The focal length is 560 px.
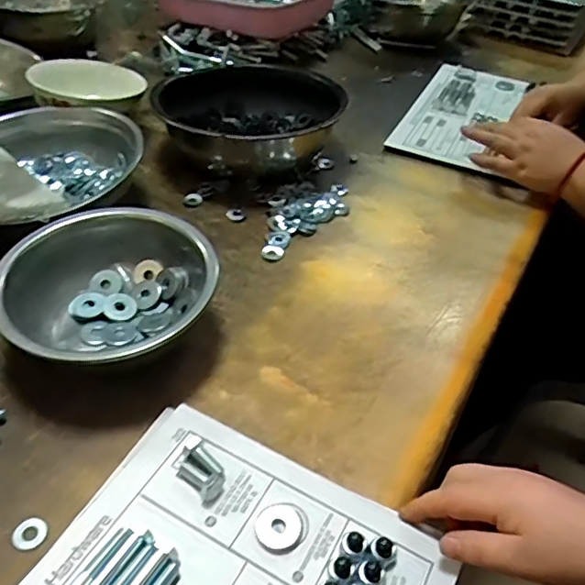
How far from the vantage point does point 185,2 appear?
1.040 m

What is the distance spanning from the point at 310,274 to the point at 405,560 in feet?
0.965

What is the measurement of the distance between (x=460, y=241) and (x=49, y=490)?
0.467m

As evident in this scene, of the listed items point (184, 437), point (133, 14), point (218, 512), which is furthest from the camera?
point (133, 14)

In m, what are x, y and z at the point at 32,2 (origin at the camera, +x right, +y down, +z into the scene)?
(-0.490, -0.547, 1.064)

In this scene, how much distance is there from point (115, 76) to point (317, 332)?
46.5 centimetres

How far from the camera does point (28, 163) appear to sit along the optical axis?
674mm

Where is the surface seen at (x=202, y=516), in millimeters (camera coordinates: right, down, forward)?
(-59, 147, 371)

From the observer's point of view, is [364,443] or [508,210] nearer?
[364,443]

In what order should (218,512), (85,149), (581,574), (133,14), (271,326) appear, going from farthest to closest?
(133,14) → (85,149) → (271,326) → (218,512) → (581,574)

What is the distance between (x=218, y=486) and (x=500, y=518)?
180 mm

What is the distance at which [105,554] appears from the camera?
0.343 meters

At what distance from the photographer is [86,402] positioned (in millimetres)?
445

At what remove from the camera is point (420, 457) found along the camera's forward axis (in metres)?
0.421

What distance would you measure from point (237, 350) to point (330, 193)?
26.9 centimetres

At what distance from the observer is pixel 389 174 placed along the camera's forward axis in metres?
0.735

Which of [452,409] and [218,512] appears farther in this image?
[452,409]

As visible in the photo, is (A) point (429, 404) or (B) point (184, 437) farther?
(A) point (429, 404)

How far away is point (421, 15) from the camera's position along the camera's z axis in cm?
110.8

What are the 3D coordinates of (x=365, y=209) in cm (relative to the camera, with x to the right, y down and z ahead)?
(8.7, -10.0, 67.7)

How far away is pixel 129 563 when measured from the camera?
0.338 metres

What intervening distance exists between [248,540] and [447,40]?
110.8 centimetres

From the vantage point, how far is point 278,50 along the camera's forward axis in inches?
38.95
